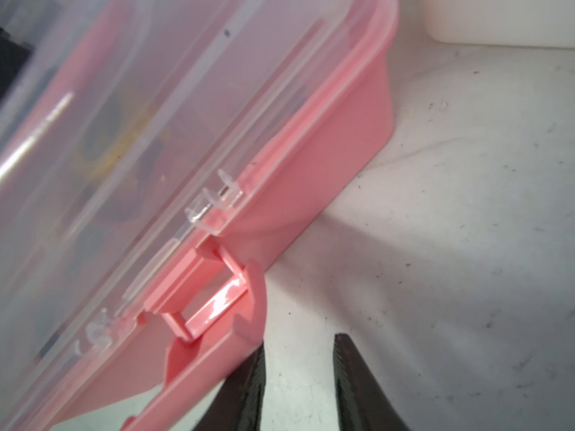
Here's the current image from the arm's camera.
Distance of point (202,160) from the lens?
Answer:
3.5 inches.
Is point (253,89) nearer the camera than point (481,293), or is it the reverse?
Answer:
Point (253,89).
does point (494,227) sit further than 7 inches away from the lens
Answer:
No.
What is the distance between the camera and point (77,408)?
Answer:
5.0 inches.
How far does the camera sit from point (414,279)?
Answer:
4.7 inches.
